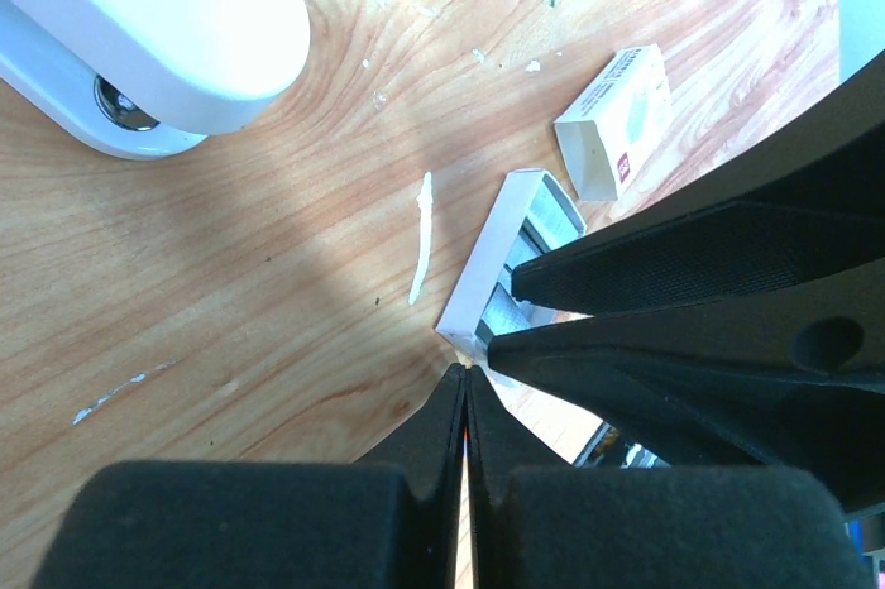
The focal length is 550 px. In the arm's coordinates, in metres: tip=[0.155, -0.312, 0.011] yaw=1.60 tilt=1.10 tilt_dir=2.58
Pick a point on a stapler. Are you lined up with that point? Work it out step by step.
Stapler: pixel (153, 75)
Where the gripper would land, going straight down: (463, 376)
Gap right in the picture ~ -0.088 m
Gap up in the picture ~ 0.049 m
Picture right, in the arm's axes = (cos(yaw), sin(yaw)) = (cos(1.60), sin(1.60)) = (-0.029, 1.000)
Picture up, in the arm's axes = (-sin(yaw), cos(yaw)) = (-1.000, -0.029)
Move = gap right * picture right + gap up * picture up = -0.088 * (-0.029, 1.000) + 0.049 * (-1.000, -0.029) = (-0.046, -0.089) m
New position = tip + move = (0.155, -0.312) + (-0.046, -0.089) = (0.109, -0.401) m
Distance to move = sqrt((-0.046)**2 + (-0.089)**2) = 0.100 m
Lined up (within 0.02 m)? 0.100 >= 0.02, so no
